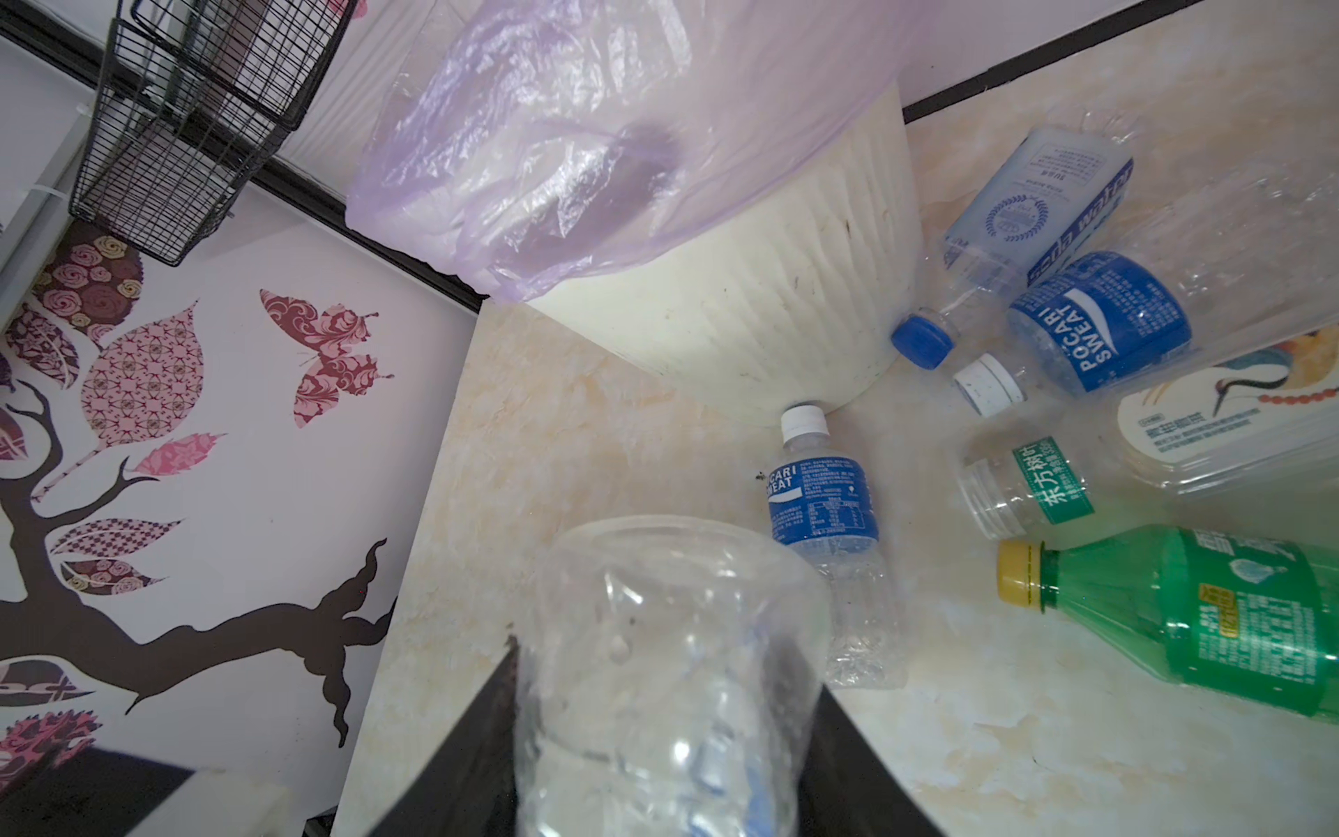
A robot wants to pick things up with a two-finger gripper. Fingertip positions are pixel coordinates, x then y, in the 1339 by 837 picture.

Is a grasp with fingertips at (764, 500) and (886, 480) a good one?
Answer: Yes

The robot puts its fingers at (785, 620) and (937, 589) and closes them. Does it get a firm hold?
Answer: No

